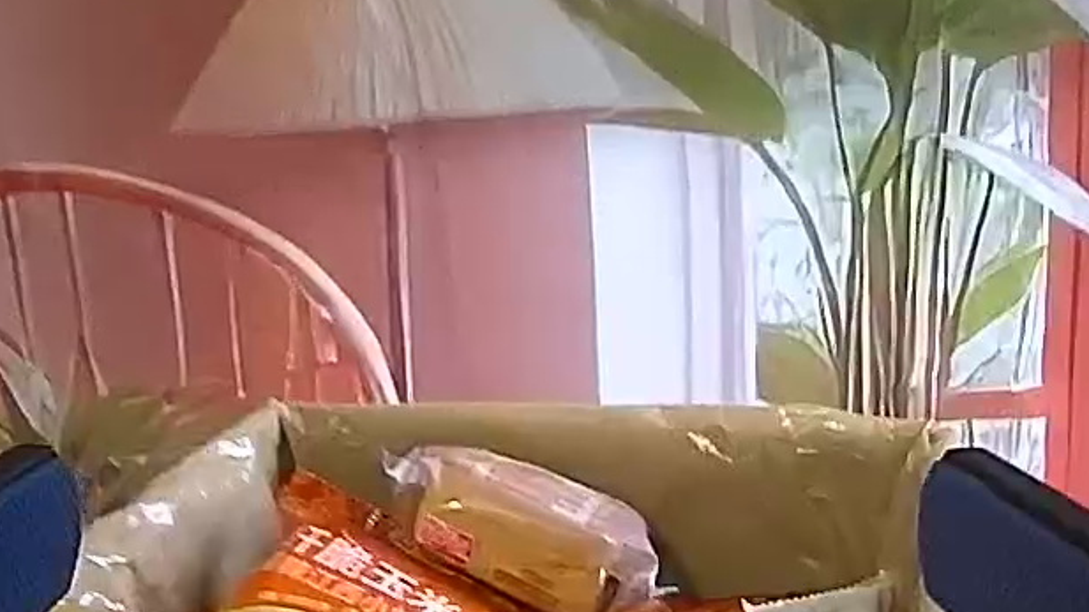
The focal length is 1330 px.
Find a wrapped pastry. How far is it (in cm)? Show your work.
Position in the image: (532, 533)
Edge pixels: (383, 462), (657, 595)
Size in pixels = √((657 − 383)² + (595 − 462)²) = 305 px
Physical size ≈ 11.3 cm
Distance = focal length × physical size / size in pixels = 1330 × 11.3 / 305 = 49.3 cm
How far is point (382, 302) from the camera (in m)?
0.730
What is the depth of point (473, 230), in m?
0.727
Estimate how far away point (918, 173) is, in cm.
73.3
